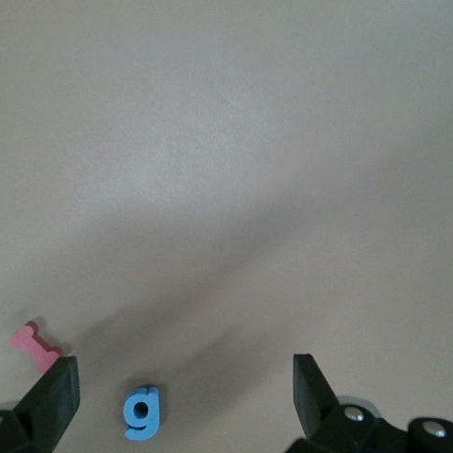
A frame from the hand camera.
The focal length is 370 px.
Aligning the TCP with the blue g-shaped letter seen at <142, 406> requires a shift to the left.
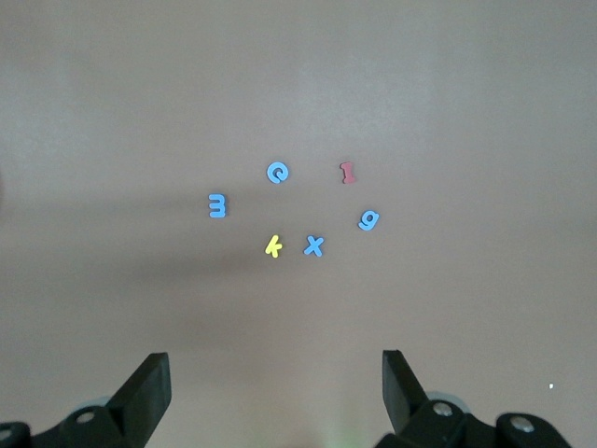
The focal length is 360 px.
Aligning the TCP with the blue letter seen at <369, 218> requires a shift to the right.
